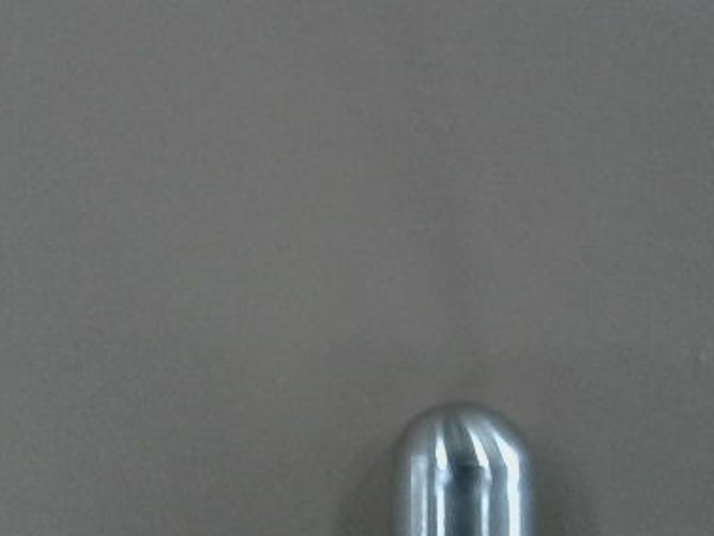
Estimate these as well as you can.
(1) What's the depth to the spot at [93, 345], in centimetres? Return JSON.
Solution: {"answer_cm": 16.6}
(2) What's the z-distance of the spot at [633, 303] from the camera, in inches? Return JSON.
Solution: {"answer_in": 6.4}
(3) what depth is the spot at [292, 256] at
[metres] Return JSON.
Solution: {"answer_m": 0.165}
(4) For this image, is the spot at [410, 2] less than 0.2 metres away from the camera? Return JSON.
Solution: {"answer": true}
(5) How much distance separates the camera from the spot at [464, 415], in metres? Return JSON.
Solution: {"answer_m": 0.158}
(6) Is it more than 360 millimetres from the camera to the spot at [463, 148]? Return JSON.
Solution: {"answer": false}
